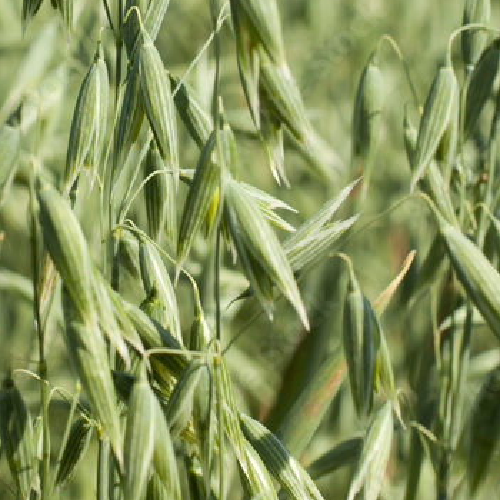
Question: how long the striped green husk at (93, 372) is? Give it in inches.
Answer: 0.9

